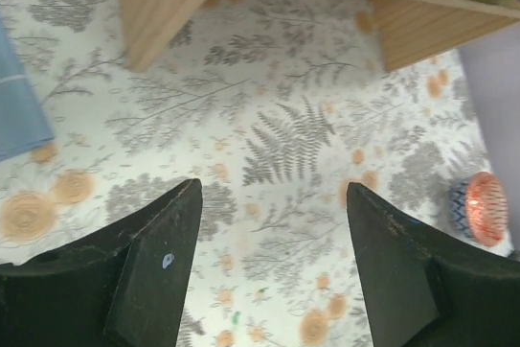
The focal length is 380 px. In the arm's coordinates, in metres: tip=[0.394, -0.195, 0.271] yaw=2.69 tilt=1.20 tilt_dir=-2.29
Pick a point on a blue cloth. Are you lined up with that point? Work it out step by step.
Blue cloth: pixel (12, 124)
Where the gripper would land, going straight down: (125, 216)
Offset right in the image ≈ -0.097 m
Offset up in the image ≈ 0.070 m
Image right, in the arm's axes = (cos(yaw), sin(yaw)) = (cos(2.69), sin(2.69)) = (-0.900, 0.436)
Image up, in the arm's axes = (-sin(yaw), cos(yaw)) = (-0.436, -0.900)
Move = offset right · image right + offset up · image up = -0.097 · (-0.900, 0.436) + 0.070 · (-0.436, -0.900) = (0.057, -0.105) m
New position = tip + move = (0.394, -0.195) + (0.057, -0.105) = (0.451, -0.300) m
Distance to move = √(0.057² + (-0.105)²) = 0.119 m
Lined up (within 0.02 m)? 0.119 ≥ 0.02, so no
